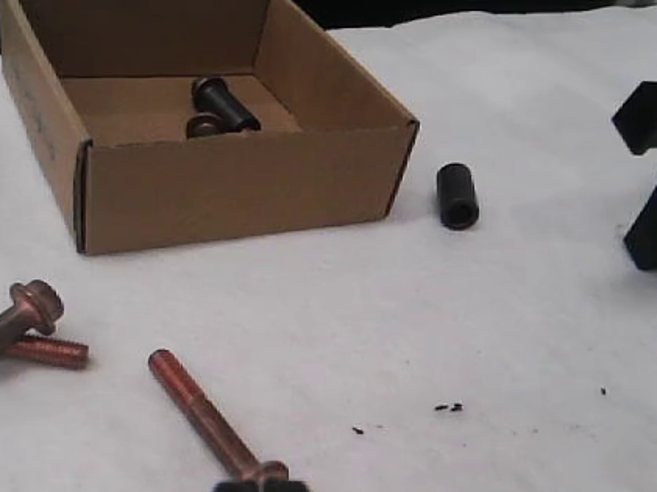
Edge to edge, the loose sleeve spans 1.8 centimetres.
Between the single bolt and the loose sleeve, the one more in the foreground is the single bolt.
